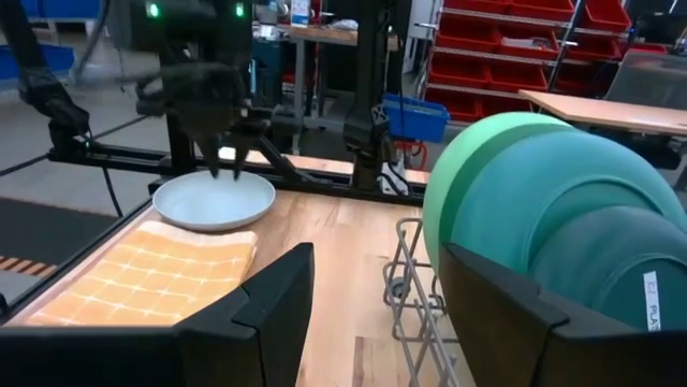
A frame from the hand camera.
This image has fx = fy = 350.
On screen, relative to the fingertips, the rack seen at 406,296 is lower.
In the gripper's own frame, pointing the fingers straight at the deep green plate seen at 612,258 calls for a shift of 0.174 m to the right and 0.068 m down.
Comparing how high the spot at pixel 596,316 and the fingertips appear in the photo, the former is lower.
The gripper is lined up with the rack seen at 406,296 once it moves 0.064 m to the right and 0.213 m down.
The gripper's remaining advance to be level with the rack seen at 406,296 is 0.265 m.
